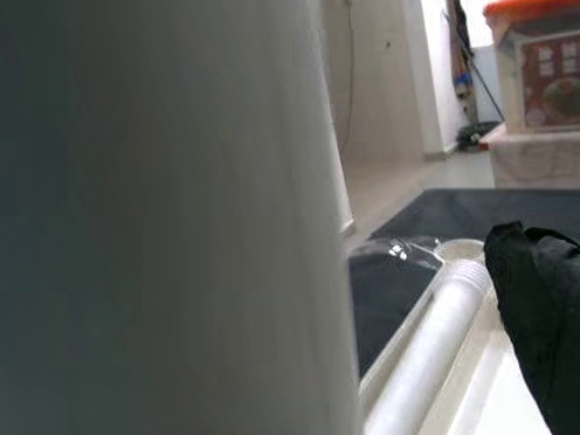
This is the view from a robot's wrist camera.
**Question:** What's the depth of the leg tube located at (x=129, y=198) in this frame (mm)? Tell me briefly.
**Answer:** Roughly 57 millimeters.

**Question:** which one closer to camera, the spot at pixel (x=220, y=284) or the spot at pixel (x=380, y=392)? Tell me briefly.
**Answer:** The spot at pixel (x=220, y=284), I think.

**Question:** Between the spot at pixel (x=166, y=157) and the spot at pixel (x=519, y=42), which is further from where the shot was taken? Answer in a sentence.
**Answer:** I'd go with the spot at pixel (x=519, y=42).

**Question:** For the log: distance between the leg tube located at (x=129, y=198) and the spot at pixel (x=271, y=144) (mm)? Answer in a sentence.
**Answer:** My estimate is 23 millimeters.

**Question:** Let me know the depth of the spot at pixel (x=577, y=255). Measure in mm. Tell me briefly.
**Answer:** 81 millimeters from the camera.

**Question:** Depth to the spot at pixel (x=241, y=108), please. Measure in mm. Tell me briefly.
**Answer:** Around 67 millimeters.

